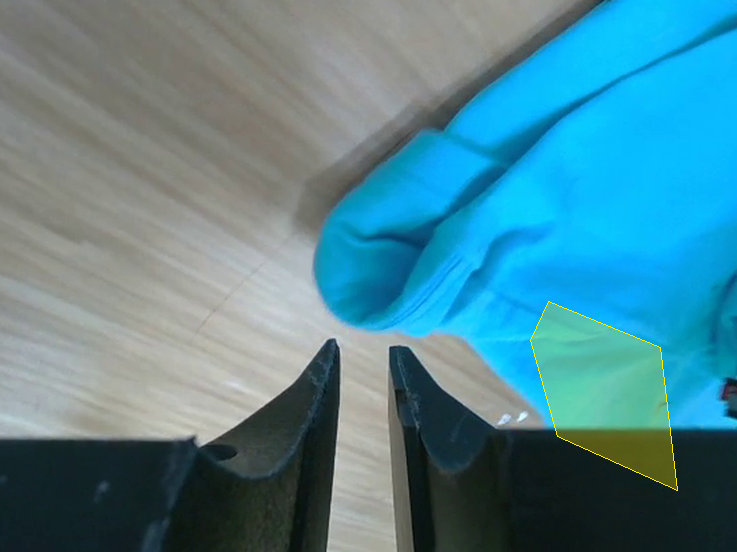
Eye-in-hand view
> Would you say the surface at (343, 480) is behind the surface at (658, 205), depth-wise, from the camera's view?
yes
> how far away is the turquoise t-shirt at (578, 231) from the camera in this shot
roughly 20.0 centimetres
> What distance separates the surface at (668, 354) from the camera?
roughly 26.0 centimetres
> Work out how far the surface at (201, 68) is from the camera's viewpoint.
roughly 14.4 centimetres
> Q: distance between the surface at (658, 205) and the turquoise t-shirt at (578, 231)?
roughly 3.7 centimetres
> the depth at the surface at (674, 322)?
roughly 24.3 centimetres
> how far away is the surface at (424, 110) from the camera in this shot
roughly 16.7 centimetres
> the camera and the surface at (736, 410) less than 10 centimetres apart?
no
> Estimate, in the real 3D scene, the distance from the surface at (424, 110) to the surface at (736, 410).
roughly 17.8 centimetres
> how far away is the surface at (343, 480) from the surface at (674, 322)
roughly 17.6 centimetres
